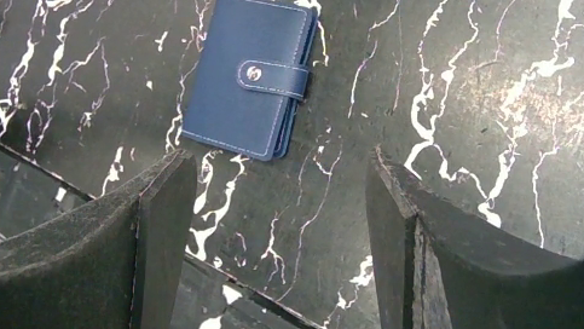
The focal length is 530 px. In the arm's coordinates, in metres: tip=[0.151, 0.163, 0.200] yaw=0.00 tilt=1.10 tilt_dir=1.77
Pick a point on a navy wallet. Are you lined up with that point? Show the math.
Navy wallet: at (252, 69)
Going straight down, the gripper lands at: (400, 180)
Gap right in the picture ~ -0.089 m
Gap up in the picture ~ 0.072 m
Picture right, in the arm's axes = (cos(yaw), sin(yaw)) = (cos(0.00), sin(0.00)) = (1.000, 0.000)
Picture up, in the arm's axes = (-sin(yaw), cos(yaw)) = (0.000, 1.000)
Move = gap right * picture right + gap up * picture up = -0.089 * (1.000, 0.000) + 0.072 * (0.000, 1.000) = (-0.089, 0.072) m
Target = tip + move = (0.151, 0.163) + (-0.089, 0.072) = (0.062, 0.235) m
Length of the move = sqrt((-0.089)**2 + 0.072**2) = 0.114 m
Lined up (within 0.02 m)? 0.114 >= 0.02, so no
